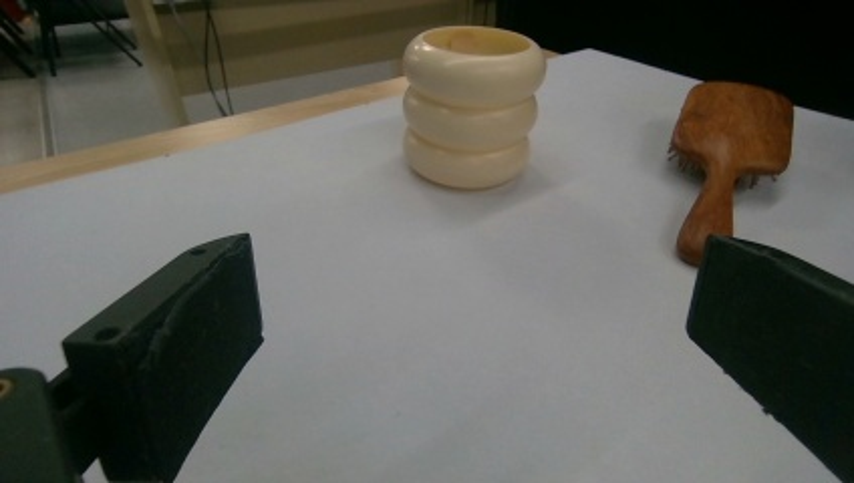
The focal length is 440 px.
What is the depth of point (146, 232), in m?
0.291
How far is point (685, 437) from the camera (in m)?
0.189
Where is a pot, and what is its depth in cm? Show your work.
Position in the image: (470, 107)
Endpoints: (403, 108), (536, 108)
Size in the image = 536 - 403 = 133 px
Physical size ~ 9.8 cm
Distance from the camera = focal length * physical size / size in the image = 440 * 9.8 / 133 = 32.4 cm
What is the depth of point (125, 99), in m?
2.231
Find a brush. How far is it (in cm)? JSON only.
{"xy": [728, 141], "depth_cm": 33.5}
